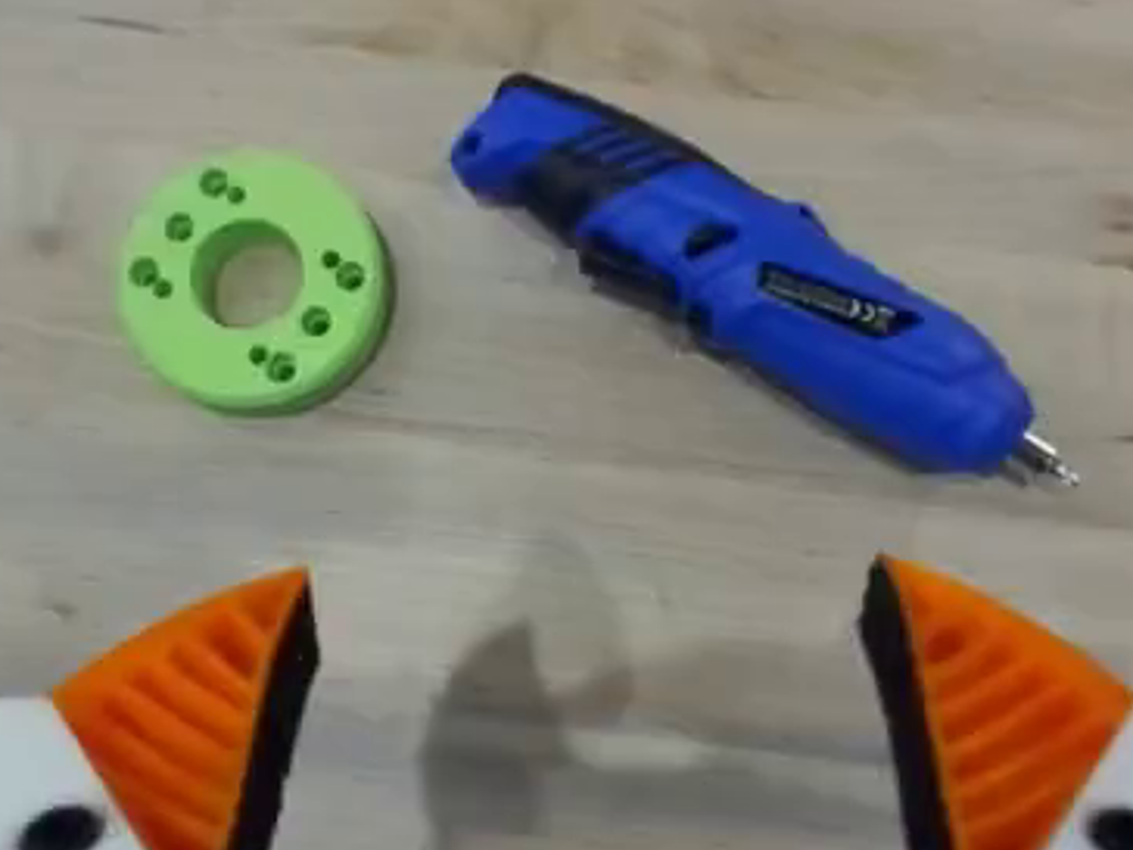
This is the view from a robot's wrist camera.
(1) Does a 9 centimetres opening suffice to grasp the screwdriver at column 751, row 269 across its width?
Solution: yes
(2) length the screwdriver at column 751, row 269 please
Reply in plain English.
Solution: Around 23.1 centimetres, longest side.
